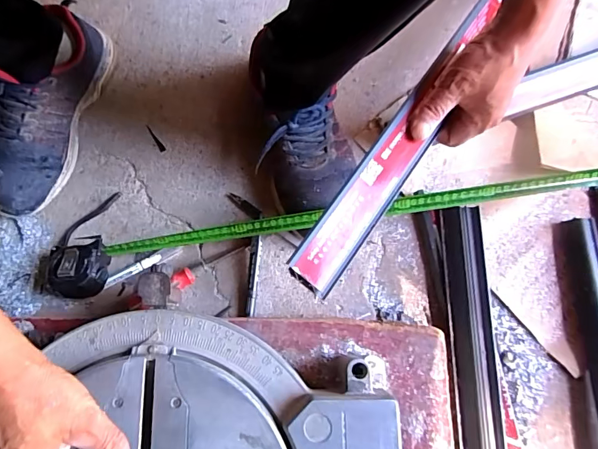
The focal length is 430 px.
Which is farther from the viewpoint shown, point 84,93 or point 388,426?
point 84,93

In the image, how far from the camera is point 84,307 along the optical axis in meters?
0.52

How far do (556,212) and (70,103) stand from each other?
64.8 centimetres

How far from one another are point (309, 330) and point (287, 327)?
0.03 metres

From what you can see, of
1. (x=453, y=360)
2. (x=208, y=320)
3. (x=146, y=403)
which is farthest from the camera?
(x=453, y=360)

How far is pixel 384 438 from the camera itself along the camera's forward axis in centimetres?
39.5

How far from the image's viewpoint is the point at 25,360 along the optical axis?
11.72 inches

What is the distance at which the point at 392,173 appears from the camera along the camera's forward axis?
443mm

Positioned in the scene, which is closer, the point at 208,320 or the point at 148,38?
the point at 208,320

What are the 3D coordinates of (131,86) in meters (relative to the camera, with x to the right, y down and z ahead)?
(-0.246, -0.200, 0.613)

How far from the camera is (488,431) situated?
477 millimetres

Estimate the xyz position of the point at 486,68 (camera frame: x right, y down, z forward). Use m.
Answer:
(0.176, -0.147, 0.430)

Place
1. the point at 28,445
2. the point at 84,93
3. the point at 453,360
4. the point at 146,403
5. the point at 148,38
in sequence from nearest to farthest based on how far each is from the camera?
1. the point at 28,445
2. the point at 146,403
3. the point at 453,360
4. the point at 84,93
5. the point at 148,38

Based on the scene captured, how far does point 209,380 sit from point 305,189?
0.25 meters

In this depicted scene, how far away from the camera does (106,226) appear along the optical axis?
0.55 m

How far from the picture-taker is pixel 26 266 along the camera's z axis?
52.3 centimetres

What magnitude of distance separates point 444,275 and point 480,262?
0.04 metres

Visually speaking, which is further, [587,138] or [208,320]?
[587,138]

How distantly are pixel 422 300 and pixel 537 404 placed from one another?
171 millimetres

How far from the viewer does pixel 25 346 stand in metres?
0.30

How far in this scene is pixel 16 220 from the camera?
540 millimetres

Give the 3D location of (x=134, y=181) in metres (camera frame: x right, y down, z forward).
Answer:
(-0.226, -0.057, 0.569)

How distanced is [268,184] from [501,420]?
389mm
